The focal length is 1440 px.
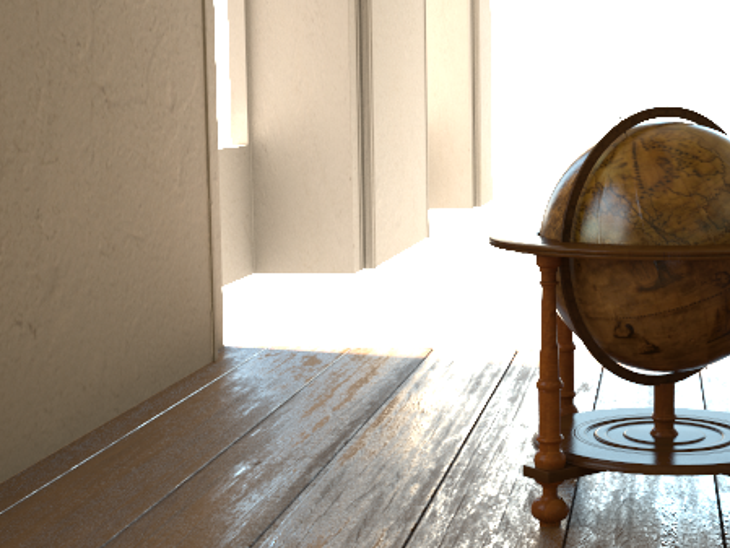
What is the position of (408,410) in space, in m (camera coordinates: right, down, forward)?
(0.21, 0.66, 6.94)

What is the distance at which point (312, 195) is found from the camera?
12.7 m

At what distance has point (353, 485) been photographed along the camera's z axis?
18.3 feet

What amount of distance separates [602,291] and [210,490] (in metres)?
1.73

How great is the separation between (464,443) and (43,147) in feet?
7.23

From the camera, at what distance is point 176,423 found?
6767 millimetres

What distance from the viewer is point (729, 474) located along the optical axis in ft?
16.2

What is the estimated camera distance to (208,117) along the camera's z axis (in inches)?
326

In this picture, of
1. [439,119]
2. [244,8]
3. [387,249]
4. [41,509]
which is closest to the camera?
[41,509]

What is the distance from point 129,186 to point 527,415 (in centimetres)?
223

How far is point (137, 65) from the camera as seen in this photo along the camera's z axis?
7.19 meters

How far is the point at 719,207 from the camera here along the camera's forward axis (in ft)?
15.7

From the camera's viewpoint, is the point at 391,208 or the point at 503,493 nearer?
the point at 503,493

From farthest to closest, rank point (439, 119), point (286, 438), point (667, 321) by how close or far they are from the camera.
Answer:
point (439, 119), point (286, 438), point (667, 321)

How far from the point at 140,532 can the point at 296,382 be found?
2.72 m

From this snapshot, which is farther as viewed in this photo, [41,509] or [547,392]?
[41,509]

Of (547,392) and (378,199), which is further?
(378,199)

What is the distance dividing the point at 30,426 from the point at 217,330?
2.56m

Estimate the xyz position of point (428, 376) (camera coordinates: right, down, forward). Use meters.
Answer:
(0.34, 0.55, 7.80)

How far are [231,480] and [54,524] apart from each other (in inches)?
31.5

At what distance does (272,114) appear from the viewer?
498 inches

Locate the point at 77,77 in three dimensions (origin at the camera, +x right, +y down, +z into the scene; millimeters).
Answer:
(-1283, -879, 6456)

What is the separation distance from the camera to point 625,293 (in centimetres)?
485
